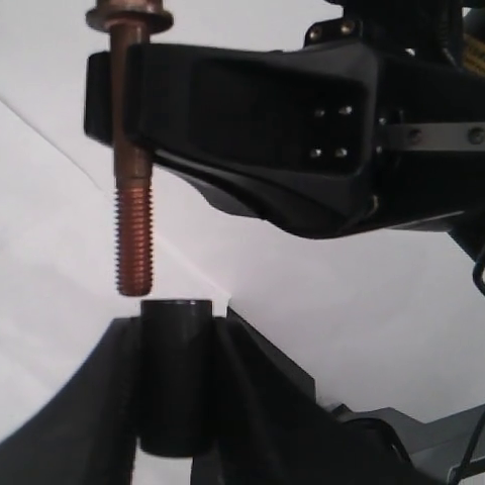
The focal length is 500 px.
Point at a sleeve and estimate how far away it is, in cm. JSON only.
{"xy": [175, 354], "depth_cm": 10.5}
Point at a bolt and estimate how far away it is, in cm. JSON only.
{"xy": [130, 201], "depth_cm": 12.9}
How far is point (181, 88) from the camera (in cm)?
12.1
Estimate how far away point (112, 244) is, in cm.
71.1
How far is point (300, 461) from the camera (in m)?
0.063
